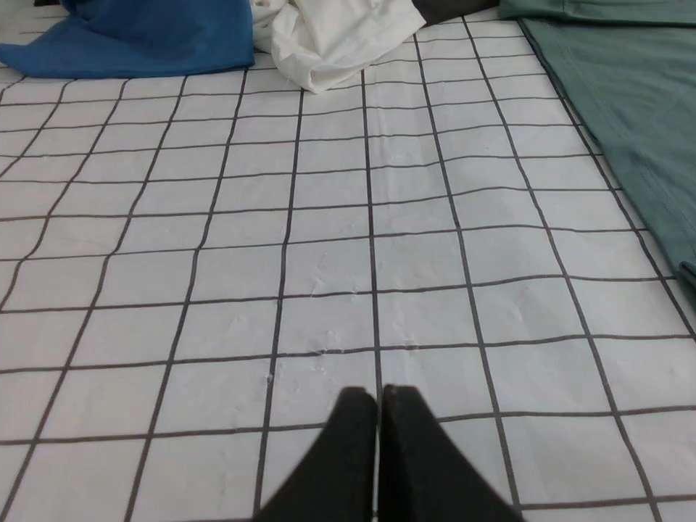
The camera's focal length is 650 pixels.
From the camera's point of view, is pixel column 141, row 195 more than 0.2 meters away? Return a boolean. True
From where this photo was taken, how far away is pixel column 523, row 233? Depth: 0.351 meters.
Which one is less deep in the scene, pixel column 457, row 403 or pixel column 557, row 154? Looks like pixel column 457, row 403.
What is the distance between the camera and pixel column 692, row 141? Maybe 0.412 meters.
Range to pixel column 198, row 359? That's 0.300 meters.
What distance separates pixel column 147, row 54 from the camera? Roughly 0.553 meters.
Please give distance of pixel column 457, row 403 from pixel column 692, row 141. Straight line: 0.260 meters.
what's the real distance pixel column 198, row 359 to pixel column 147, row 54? About 0.348 meters apart.
